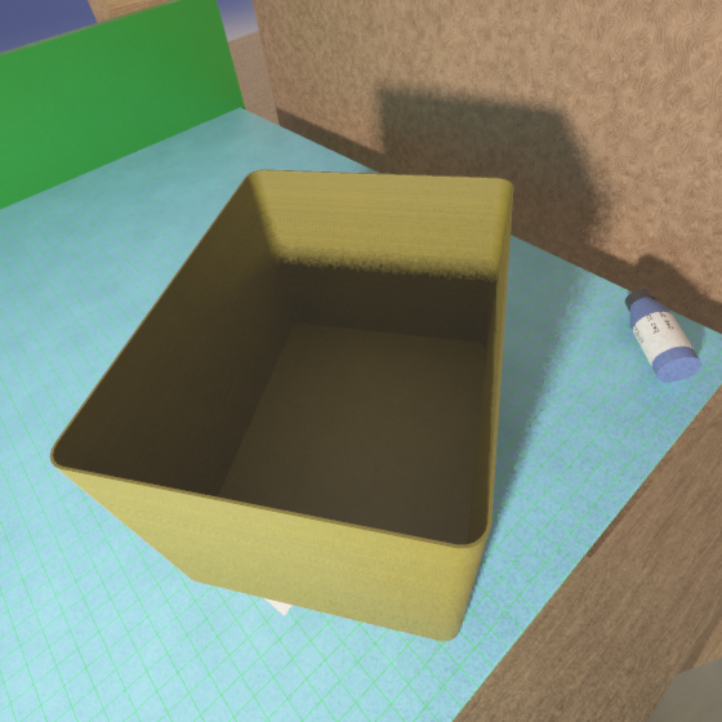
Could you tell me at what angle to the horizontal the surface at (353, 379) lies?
0 deg.

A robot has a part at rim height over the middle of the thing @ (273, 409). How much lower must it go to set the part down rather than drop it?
216 millimetres.

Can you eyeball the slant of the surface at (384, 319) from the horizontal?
90 deg.

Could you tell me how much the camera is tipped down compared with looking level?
50 deg.

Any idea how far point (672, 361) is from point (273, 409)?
433 millimetres.

